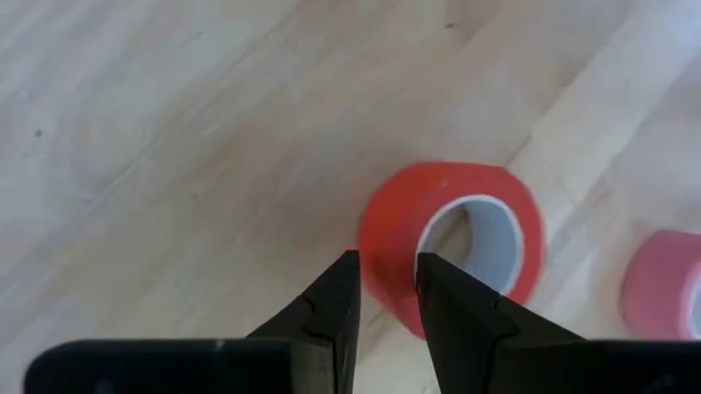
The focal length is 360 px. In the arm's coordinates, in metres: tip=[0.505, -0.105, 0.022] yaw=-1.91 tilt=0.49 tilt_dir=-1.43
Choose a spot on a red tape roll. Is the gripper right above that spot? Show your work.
Red tape roll: at (434, 186)
Where the gripper would land: (386, 262)
Error right in the picture ~ 0.014 m
Error up in the picture ~ 0.023 m
Picture right, in the arm's axes = (cos(yaw), sin(yaw)) = (cos(-1.91), sin(-1.91)) = (-0.333, -0.943)
Picture up, in the arm's axes = (-sin(yaw), cos(yaw)) = (0.943, -0.333)
Move = error right * picture right + error up * picture up = 0.014 * (-0.333, -0.943) + 0.023 * (0.943, -0.333) = (0.017, -0.021) m
Goal = tip + move = (0.505, -0.105) + (0.017, -0.021) = (0.522, -0.126) m
Distance to move = sqrt(0.017**2 + (-0.021)**2) = 0.027 m
Lined up (within 0.02 m)? 0.027 >= 0.02, so no
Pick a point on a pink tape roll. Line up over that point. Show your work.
Pink tape roll: at (661, 300)
Where the gripper would land: (386, 262)
Error right in the picture ~ 0.153 m
Error up in the picture ~ -0.038 m
Picture right, in the arm's axes = (cos(yaw), sin(yaw)) = (cos(-1.91), sin(-1.91)) = (-0.333, -0.943)
Picture up, in the arm's axes = (-sin(yaw), cos(yaw)) = (0.943, -0.333)
Move = error right * picture right + error up * picture up = 0.153 * (-0.333, -0.943) + (-0.038) * (0.943, -0.333) = (-0.087, -0.132) m
Goal = tip + move = (0.505, -0.105) + (-0.087, -0.132) = (0.418, -0.237) m
Distance to move = sqrt((-0.087)**2 + (-0.132)**2) = 0.158 m
Lined up before the move (within 0.02 m)? 0.158 >= 0.02, so no
